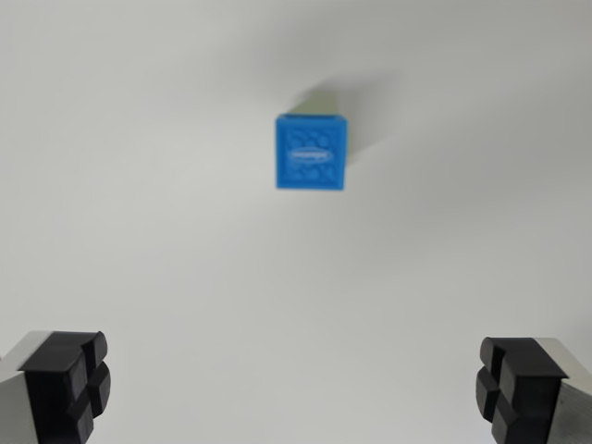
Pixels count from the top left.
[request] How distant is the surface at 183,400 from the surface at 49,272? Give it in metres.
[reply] 0.208 metres
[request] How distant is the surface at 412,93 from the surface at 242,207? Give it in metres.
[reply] 0.197 metres
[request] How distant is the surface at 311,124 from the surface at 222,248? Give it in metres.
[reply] 0.194 metres
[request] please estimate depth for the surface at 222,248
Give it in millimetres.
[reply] 489 millimetres
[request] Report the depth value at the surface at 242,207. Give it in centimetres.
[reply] 47.5 centimetres
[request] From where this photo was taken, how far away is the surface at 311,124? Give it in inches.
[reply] 13.8 inches
